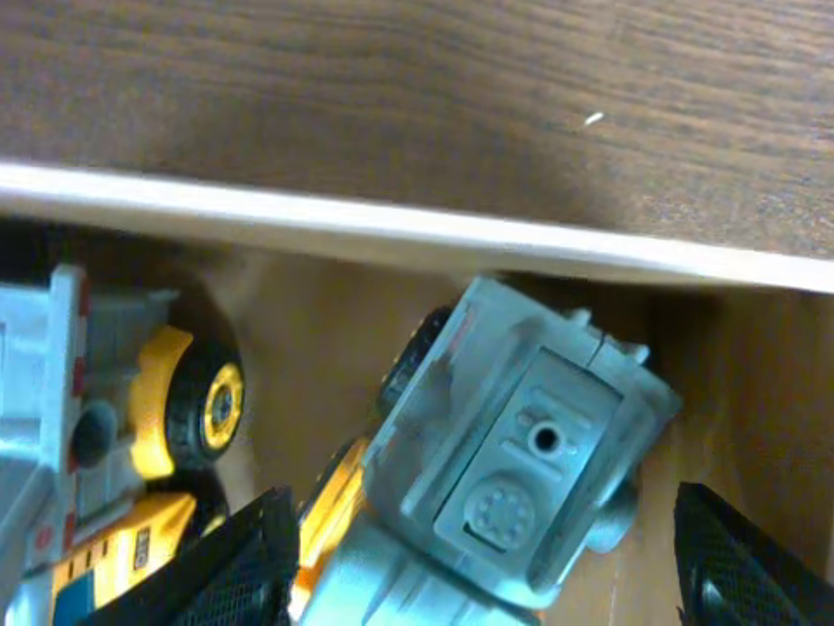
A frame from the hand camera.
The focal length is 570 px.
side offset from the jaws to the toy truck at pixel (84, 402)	7.6 centimeters to the left
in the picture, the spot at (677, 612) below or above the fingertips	below
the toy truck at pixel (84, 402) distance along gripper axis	2.0 centimeters
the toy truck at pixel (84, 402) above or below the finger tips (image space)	above
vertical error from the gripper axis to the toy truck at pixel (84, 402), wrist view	0.9 centimeters up
